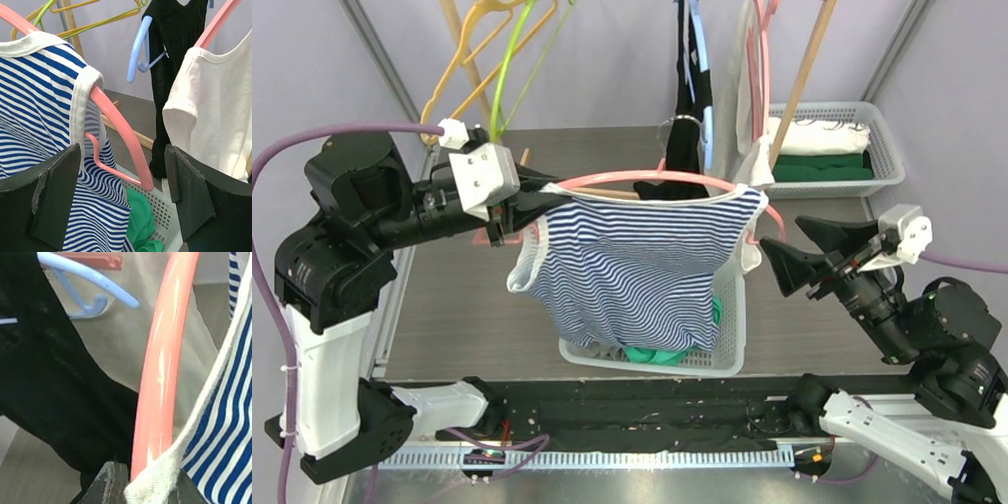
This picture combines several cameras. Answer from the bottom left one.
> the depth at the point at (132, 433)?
About 57 centimeters.
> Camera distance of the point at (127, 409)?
Looks like 54 centimeters.
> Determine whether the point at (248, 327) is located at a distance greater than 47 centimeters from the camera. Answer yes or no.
No.
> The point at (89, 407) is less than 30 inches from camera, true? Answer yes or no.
Yes.
